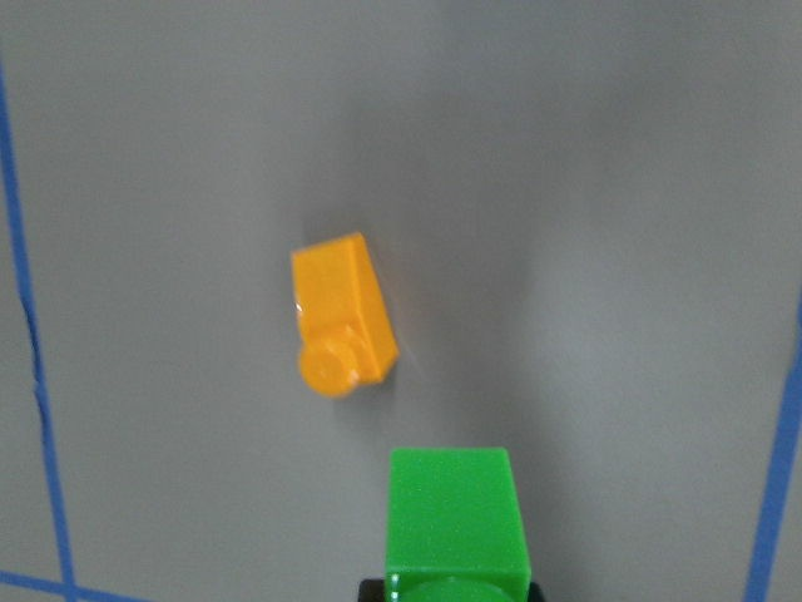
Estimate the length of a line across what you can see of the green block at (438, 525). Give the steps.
Real size: about 3.1 cm
Opposite edges: (389, 525), (521, 525)
Size in the image = 521 - 389 = 132 px
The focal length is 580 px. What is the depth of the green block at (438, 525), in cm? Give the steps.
Depth = focal length * real size / size in the image = 580 * 3.1 / 132 = 13.6 cm
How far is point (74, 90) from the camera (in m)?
0.307
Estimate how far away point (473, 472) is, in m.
0.149
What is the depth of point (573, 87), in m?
0.258
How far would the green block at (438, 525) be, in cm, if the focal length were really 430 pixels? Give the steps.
Depth = focal length * real size / size in the image = 430 * 3.1 / 132 = 10.1 cm
